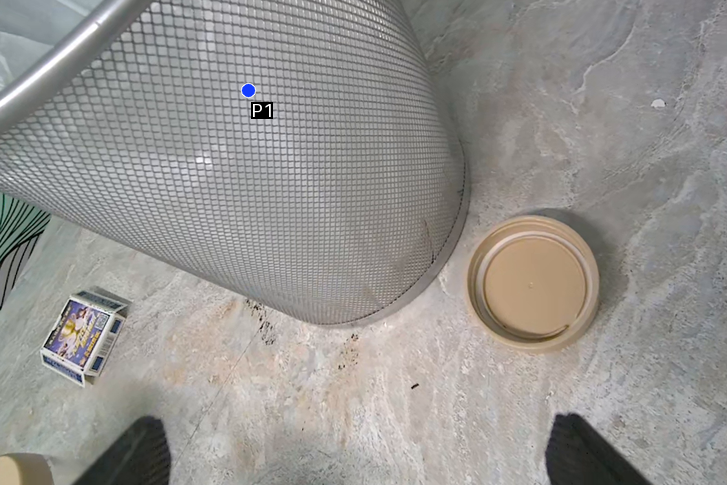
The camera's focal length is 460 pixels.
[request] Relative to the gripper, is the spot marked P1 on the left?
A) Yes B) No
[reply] A)
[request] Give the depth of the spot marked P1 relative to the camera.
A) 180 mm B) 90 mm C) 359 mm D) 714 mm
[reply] A)
